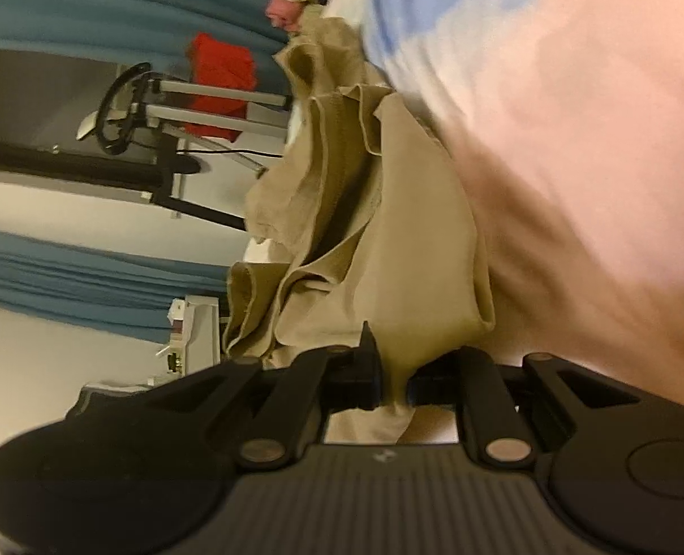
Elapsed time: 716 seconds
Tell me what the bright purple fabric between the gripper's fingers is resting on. The fabric is khaki, not purple; it's on a pale, patterned cloth.
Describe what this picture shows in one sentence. A black gripper holds a piece of khaki fabric over a pale, patterned cloth surface, with blue curtains and a red item in the background.
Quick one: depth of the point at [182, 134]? From where the picture was taken, the point at [182, 134] is about 1.078 m away.
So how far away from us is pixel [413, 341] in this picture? From the look of it, pixel [413, 341] is 0.101 m from the camera.
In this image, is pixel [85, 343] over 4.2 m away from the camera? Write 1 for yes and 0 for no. 0
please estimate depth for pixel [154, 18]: The range from the camera to pixel [154, 18] is 1.170 m.
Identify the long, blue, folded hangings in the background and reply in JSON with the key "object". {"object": "curtains"}
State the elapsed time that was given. 716 seconds
